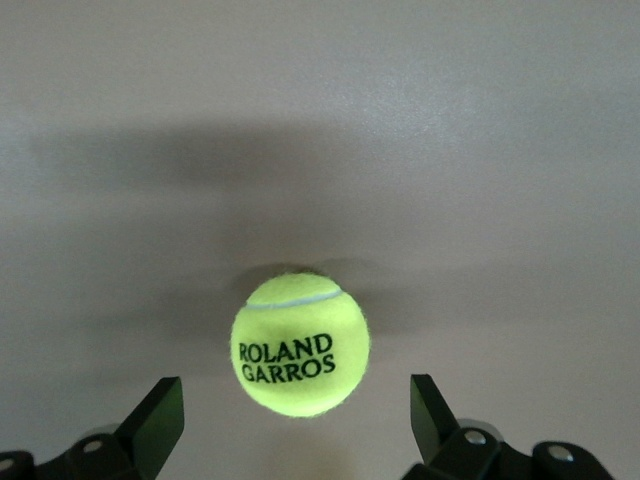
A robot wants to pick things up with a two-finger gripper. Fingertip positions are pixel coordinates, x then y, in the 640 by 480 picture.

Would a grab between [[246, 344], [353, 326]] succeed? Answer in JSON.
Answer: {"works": false, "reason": "too_narrow"}

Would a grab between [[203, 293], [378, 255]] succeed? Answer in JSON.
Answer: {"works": false, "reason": "slips"}

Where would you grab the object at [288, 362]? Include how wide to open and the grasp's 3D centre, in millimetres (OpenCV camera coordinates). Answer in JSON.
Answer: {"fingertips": [[211, 332], [385, 339]], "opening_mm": 87, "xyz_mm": [-11, 47, 192]}

